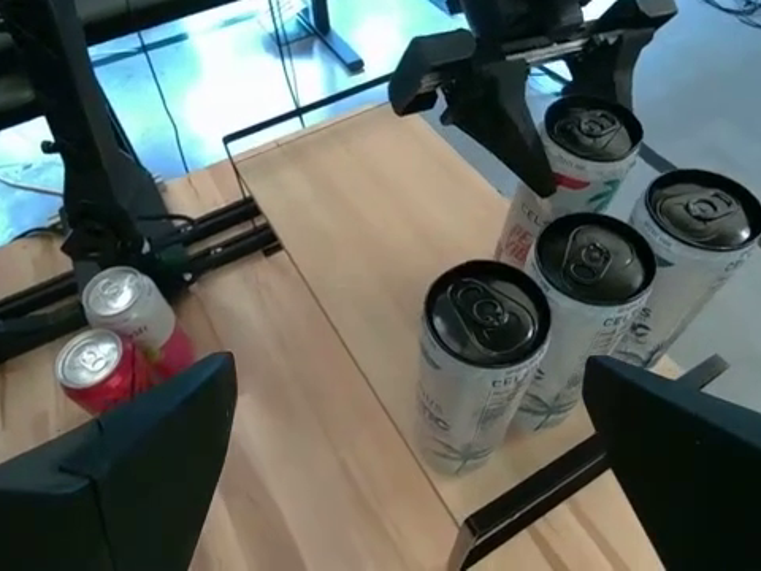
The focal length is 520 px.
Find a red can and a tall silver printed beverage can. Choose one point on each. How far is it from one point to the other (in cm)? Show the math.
Red can: at (102, 367), depth ≈ 42.0 cm
Tall silver printed beverage can: at (485, 318), depth ≈ 22.0 cm
Gap in the image plane ≈ 27.7 cm
Depth gap = 42.0 - 22.0 = 20.0 cm
Total distance = sqrt(gap in the image plane^2 + depth gap^2) = sqrt(27.7^2 + 20.0^2) = 34.2 cm
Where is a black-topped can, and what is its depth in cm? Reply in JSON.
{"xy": [698, 219], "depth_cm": 24.6}
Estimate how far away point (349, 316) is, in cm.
40.7
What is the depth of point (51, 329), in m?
0.571
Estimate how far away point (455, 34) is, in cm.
26.5
